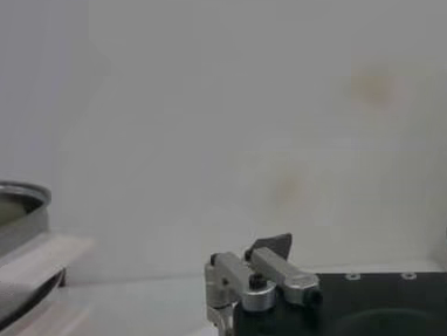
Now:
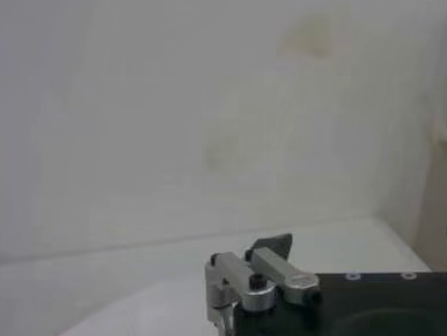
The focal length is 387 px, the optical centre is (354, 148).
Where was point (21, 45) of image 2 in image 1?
[125, 96]
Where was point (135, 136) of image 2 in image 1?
[211, 176]
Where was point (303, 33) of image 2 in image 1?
[366, 83]
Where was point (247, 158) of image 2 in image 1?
[309, 199]
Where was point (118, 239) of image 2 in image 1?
[191, 269]
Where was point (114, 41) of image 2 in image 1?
[199, 92]
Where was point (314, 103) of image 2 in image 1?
[374, 149]
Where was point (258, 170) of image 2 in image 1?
[318, 211]
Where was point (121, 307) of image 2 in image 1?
out of view
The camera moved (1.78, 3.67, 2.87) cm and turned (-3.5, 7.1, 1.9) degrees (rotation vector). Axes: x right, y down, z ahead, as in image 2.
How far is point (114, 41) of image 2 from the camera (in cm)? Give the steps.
Match in image 1: (199, 92)
Lens distortion: small
Corrected for the turn = (199, 92) rotated by (3.5, -7.1, -1.9) degrees = (136, 70)
Shift in y = 70 - 41 = 29 px
Pixels from centre = 70 - 148 = -78 px
Depth = (focal length × move down - pixels from centre × move ahead) / shift = (387 × 3.67 - (-78) × 2.87) / 29 = (1420.29 - (-223.86)) / 29 = 1644.15 / 29 = 56.7 cm
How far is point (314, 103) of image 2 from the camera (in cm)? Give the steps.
Match in image 1: (374, 149)
Lens distortion: small
Corrected for the turn = (374, 149) rotated by (3.5, -7.1, -1.9) degrees = (326, 125)
Shift in y = 125 - 103 = 22 px
Pixels from centre = 125 - 148 = -23 px
Depth = (focal length × move down - pixels from centre × move ahead) / shift = (387 × 3.67 - (-23) × 2.87) / 22 = (1420.29 - (-66.01)) / 22 = 1486.3 / 22 = 67.6 cm
